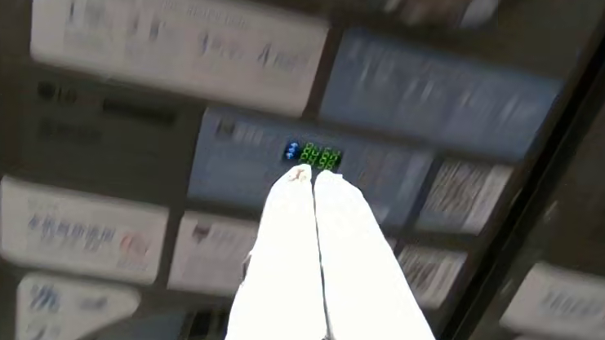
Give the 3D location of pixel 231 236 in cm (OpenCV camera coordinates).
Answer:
(-8.8, 8.1, 64.7)

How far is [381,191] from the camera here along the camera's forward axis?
0.66 m

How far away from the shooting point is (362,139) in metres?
0.62

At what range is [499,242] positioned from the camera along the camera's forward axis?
2.639 feet

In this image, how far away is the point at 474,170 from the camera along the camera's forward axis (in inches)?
26.97

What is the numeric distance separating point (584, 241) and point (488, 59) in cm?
31.3

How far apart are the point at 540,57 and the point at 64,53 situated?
0.51 metres

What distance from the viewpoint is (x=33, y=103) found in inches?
21.22

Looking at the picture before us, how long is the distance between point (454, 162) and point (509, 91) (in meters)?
0.10

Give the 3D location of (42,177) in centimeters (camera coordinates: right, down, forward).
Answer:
(-28.9, 0.8, 57.5)

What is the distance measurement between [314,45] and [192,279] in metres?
0.32

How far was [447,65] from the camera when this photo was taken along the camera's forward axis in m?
0.61

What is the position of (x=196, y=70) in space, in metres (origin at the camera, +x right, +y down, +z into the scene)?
(-0.110, -0.101, 0.552)

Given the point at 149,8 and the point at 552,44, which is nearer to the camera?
the point at 149,8

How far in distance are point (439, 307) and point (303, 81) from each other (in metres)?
0.41

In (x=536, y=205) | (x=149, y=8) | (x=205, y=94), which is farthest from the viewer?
(x=536, y=205)

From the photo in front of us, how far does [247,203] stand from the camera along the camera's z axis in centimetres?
63.0

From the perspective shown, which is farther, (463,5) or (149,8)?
(463,5)

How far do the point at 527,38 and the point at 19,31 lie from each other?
527 mm

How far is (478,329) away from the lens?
2.717ft

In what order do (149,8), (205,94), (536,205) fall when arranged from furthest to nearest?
1. (536,205)
2. (205,94)
3. (149,8)

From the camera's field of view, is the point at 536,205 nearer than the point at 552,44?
No

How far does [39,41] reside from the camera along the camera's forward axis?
515 mm
